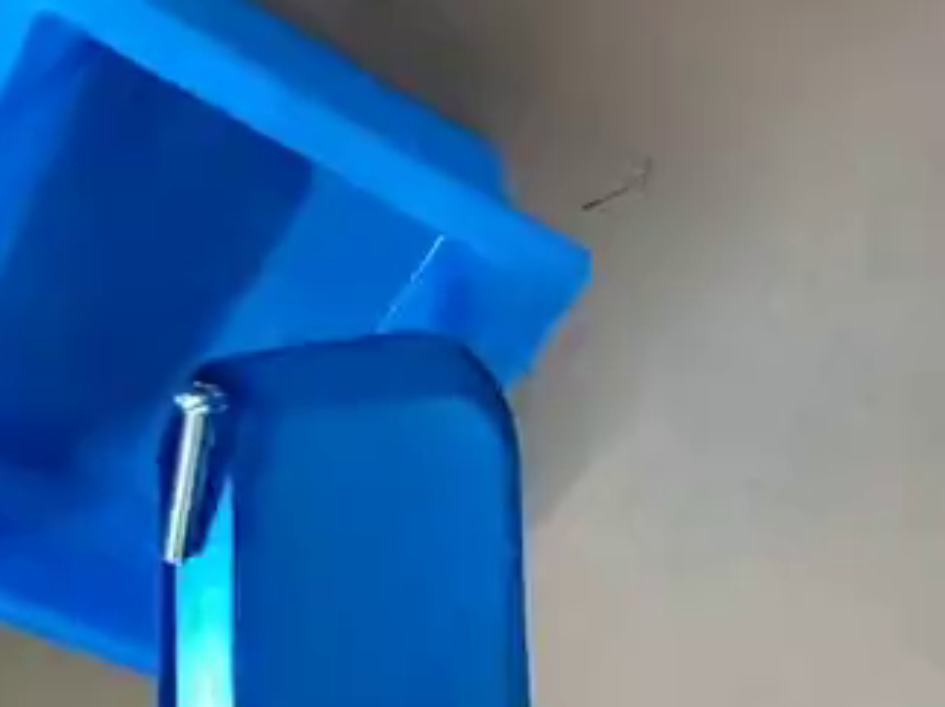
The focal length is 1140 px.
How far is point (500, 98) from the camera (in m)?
0.27
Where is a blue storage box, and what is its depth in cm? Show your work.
Location: (154, 186)
Opposite edges: (63, 640), (316, 43)
Size in the image = √((316 − 63)² + (640 − 43)²) = 648 px
Actual size ≈ 16.1 cm
Depth = focal length × actual size / size in the image = 1140 × 16.1 / 648 = 28.3 cm
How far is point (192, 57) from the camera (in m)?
0.19
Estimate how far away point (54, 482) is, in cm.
30.5
